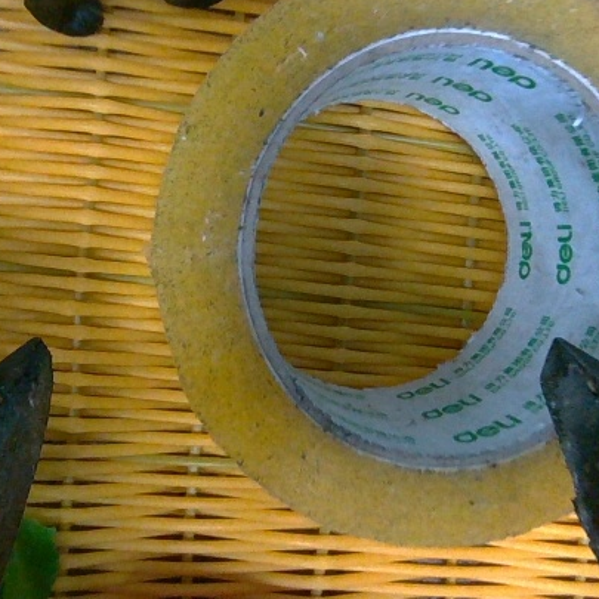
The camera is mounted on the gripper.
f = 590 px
**Question:** Which way should you move, and how far in each direction, so you point directly at the tape near [204, 266]?
**Answer:** left: 16 mm, then up: 14 mm

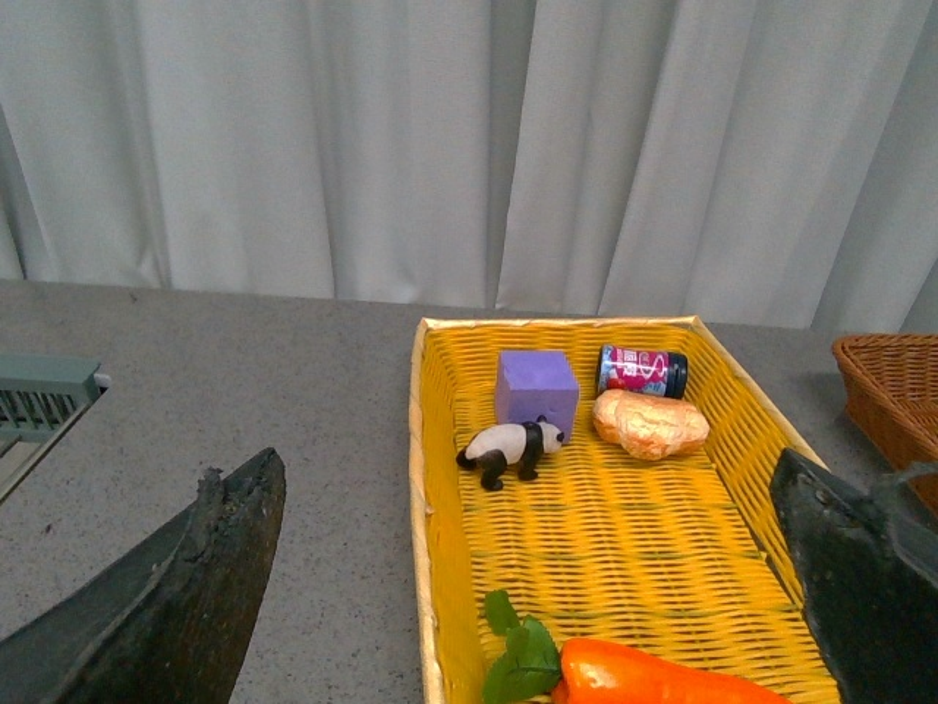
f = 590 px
**Question:** Which way should you move, and how far in each direction, so you point directly at the yellow basket near [422, 486]?
**Answer:** left: 39 mm, then down: 192 mm

